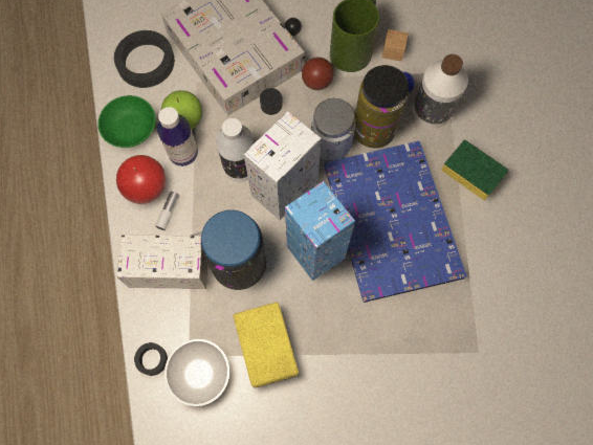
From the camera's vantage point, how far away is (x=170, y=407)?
942 millimetres

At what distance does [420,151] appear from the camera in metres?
1.06

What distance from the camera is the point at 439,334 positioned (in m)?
0.98

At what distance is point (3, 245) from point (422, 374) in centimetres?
121.3

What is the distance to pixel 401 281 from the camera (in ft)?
3.25

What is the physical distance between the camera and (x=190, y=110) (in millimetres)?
1037

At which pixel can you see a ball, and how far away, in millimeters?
(317,73), 1065 millimeters

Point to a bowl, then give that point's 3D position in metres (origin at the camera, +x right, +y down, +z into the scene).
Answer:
[197, 372], at (-0.152, 0.229, 0.955)

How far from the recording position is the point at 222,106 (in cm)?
108.6

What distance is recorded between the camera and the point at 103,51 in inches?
44.95

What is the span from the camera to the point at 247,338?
93.6 cm

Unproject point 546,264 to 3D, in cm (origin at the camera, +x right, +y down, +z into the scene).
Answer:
(39.2, 6.6, 101.5)

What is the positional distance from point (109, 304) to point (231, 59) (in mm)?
818

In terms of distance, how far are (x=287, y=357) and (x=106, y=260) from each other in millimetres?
874

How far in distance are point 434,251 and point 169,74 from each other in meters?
0.56

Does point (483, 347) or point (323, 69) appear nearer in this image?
point (483, 347)

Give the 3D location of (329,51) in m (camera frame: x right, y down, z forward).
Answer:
(0.059, -0.309, 1.140)

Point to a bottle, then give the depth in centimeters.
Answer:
(234,149), 95.2 centimeters
